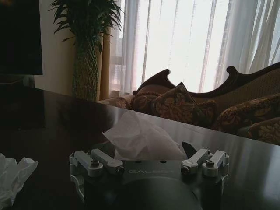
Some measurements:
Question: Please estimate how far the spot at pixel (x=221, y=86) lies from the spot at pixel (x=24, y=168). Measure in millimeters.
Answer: About 1534 mm.

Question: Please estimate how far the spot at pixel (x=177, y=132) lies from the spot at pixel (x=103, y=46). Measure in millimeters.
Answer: About 2461 mm.

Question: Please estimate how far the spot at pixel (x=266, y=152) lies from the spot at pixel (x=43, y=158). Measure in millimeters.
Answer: About 322 mm.

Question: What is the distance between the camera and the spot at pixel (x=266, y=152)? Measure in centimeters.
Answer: Depth: 26.6 cm.

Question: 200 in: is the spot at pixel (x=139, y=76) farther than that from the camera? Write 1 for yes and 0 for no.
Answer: 0

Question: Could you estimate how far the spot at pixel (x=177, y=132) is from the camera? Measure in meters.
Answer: 0.319 m.

